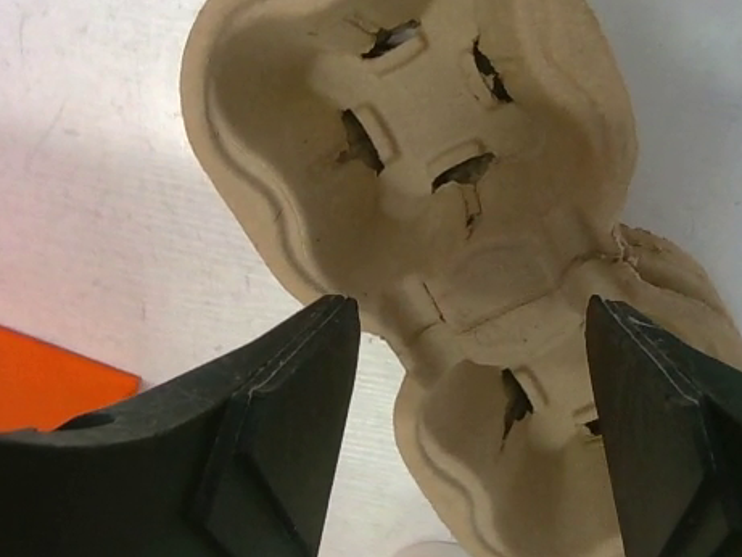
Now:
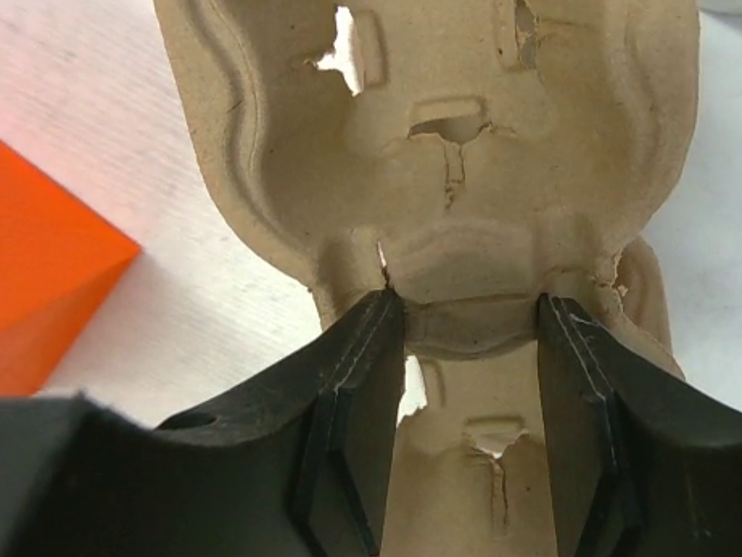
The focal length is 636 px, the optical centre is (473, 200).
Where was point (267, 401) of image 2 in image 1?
on the gripper
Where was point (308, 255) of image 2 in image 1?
moved
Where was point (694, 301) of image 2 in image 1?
out of view
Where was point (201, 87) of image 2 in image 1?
moved
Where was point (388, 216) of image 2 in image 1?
moved
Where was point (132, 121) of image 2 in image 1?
[69, 253]
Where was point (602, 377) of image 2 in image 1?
on the gripper
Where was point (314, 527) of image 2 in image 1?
on the gripper
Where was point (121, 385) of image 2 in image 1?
hidden
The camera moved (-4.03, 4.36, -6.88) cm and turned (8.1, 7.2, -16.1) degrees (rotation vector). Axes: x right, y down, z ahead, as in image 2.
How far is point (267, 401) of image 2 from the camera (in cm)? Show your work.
In image 1: it moves with the camera, so can't triangulate
Estimated depth ≈ 8.1 cm
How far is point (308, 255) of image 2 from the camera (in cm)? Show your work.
In image 1: it moved, so can't triangulate
Estimated depth ≈ 14.0 cm
